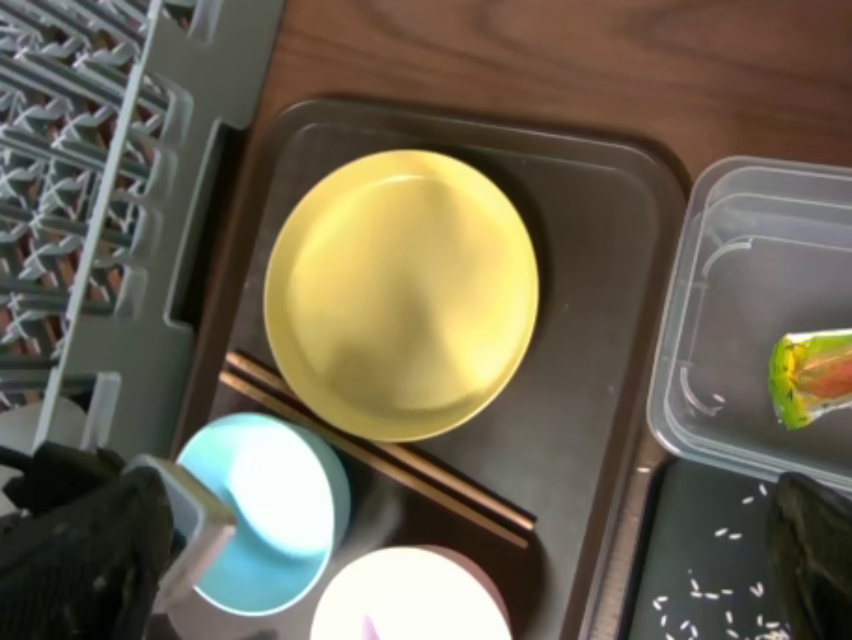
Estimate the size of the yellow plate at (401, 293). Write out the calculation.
Actual size ≈ 18.5 cm
Opposite edges: (401, 152), (401, 439)
Apparent size = 439 − 152 = 287 px
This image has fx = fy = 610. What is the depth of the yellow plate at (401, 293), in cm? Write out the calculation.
Distance from the camera = focal length × actual size / apparent size = 610 × 18.5 / 287 = 39.3 cm
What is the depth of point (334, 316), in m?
0.413
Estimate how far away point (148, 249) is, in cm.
39.7
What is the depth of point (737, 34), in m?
0.368
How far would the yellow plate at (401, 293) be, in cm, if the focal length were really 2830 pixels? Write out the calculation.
Distance from the camera = focal length × actual size / apparent size = 2830 × 18.5 / 287 = 182.4 cm
